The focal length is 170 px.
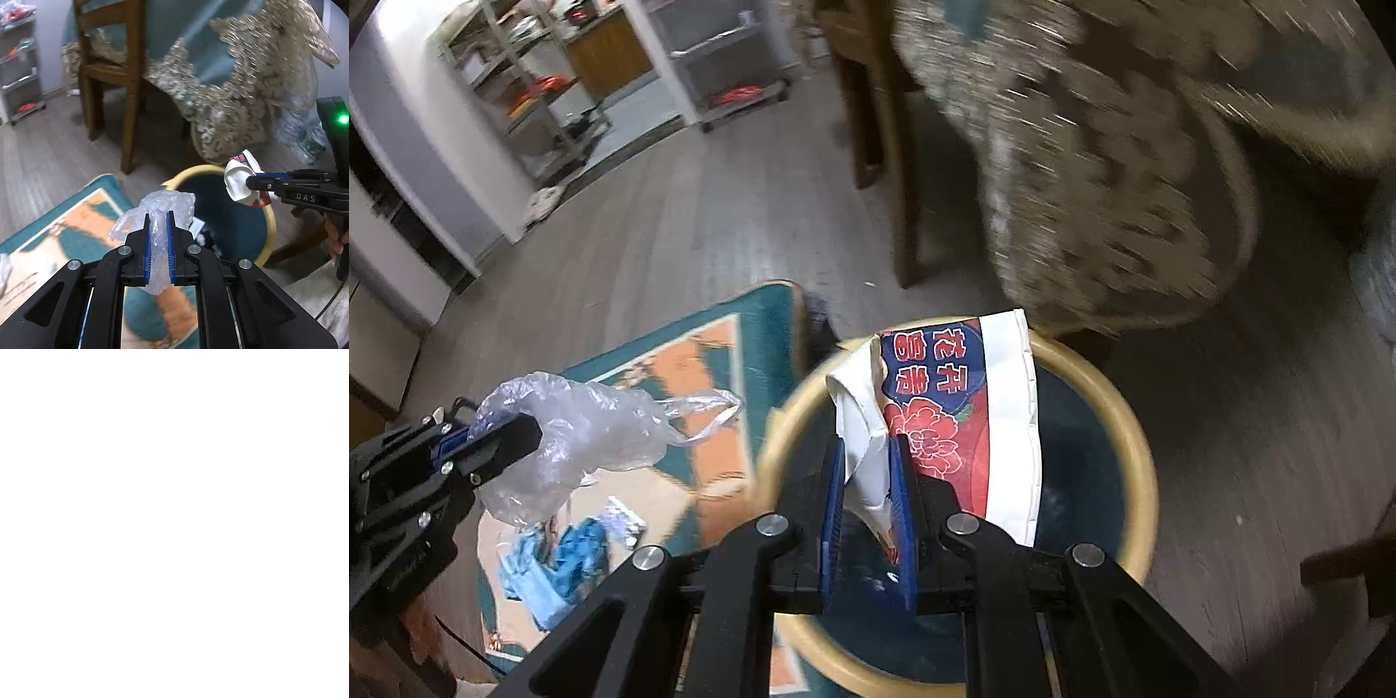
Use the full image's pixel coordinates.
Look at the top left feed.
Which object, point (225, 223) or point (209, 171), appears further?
point (225, 223)

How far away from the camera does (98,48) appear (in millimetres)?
419

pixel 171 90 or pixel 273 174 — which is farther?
pixel 171 90

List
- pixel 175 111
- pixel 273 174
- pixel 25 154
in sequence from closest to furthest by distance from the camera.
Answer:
pixel 273 174 → pixel 25 154 → pixel 175 111

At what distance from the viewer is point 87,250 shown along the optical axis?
0.807ft

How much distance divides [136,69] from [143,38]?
9.4 cm

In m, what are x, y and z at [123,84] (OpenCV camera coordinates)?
(-0.147, -0.272, 0.427)

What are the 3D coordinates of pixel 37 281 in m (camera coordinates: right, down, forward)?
(-0.245, 0.197, 0.174)

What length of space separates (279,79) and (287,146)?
1166 mm

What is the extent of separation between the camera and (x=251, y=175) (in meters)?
0.212

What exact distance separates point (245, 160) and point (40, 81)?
5.082 ft

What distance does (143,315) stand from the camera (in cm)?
19.2

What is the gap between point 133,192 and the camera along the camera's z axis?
24.42 inches

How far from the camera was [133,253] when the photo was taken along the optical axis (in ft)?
0.237

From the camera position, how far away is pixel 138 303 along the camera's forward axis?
20.5 cm

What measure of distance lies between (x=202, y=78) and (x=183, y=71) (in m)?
0.049

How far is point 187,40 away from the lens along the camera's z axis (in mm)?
252
